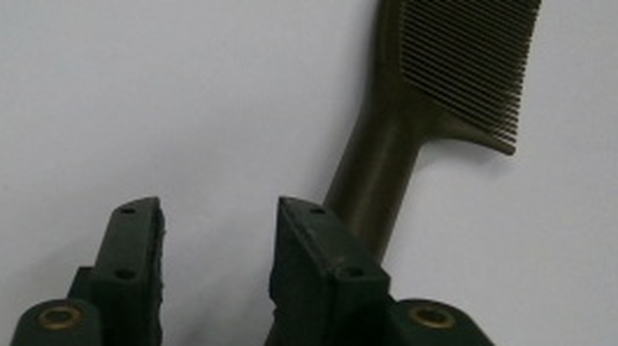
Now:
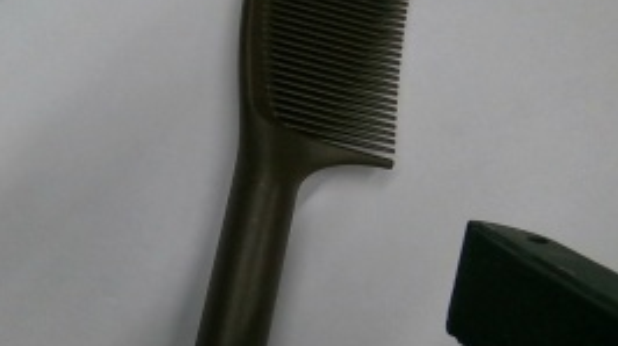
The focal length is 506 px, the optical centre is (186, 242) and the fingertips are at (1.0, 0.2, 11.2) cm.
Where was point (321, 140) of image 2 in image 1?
[447, 109]
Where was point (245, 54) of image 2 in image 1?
[380, 26]
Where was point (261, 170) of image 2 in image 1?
[390, 115]
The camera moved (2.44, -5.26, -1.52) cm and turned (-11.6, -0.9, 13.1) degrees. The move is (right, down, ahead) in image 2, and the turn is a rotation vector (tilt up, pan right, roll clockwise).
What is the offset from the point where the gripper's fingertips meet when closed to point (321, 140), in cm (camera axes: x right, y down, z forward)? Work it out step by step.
In image 1: (447, 109)
Lens distortion: small
Corrected for the turn = (447, 109) rotated by (11.6, 0.9, -13.1) degrees = (429, -74)
Disparity in y = -74 - 140 = -214 px
Pixels from centre = -74 - 242 = -316 px
Depth = (focal length × move down - pixels from centre × move ahead) / disparity = (506 × (-5.26) - (-316) × (-1.52)) / (-214) = (-2661.56 - 480.32) / (-214) = -3141.88 / (-214) = 14.7 cm
Right of the camera = (x - centre x) × depth / focal length = (321 - 186) × 14.7 / 506 = 3.9 cm
Down from the camera = (y - centre y) × depth / focal length = (140 - 242) × 14.7 / 506 = -3.0 cm
Offset = (right, down, depth) - fingertips = (3.9, -3.0, 14.7) - (1.0, 0.2, 11.2) = (2.9, -3.2, 3.5) cm
If I closed now, would that point be between the fingertips? no
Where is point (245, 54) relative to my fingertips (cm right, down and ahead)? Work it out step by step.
In image 1: (380, 26)
Lens distortion: small
Corrected for the turn = (380, 26) rotated by (11.6, 0.9, -13.1) degrees = (341, -157)
Disparity in y = -157 - 54 = -211 px
Pixels from centre = -157 - 242 = -399 px
Depth = (focal length × move down - pixels from centre × move ahead) / disparity = (506 × (-5.26) - (-399) × (-1.52)) / (-211) = (-2661.56 - 606.48) / (-211) = -3268.04 / (-211) = 15.5 cm
Right of the camera = (x - centre x) × depth / focal length = (245 - 186) × 15.5 / 506 = 1.8 cm
Down from the camera = (y - centre y) × depth / focal length = (54 - 242) × 15.5 / 506 = -5.8 cm
Offset = (right, down, depth) - fingertips = (1.8, -5.8, 15.5) - (1.0, 0.2, 11.2) = (0.8, -6.0, 4.3) cm
If I closed now, would that point be between the fingertips? no
